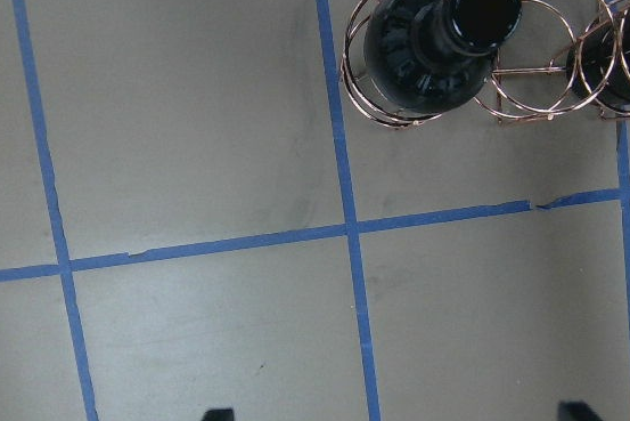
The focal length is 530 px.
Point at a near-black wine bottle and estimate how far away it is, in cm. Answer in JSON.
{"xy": [438, 30], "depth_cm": 20.7}
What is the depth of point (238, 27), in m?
0.428
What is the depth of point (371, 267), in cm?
45.3
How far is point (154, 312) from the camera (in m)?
0.451
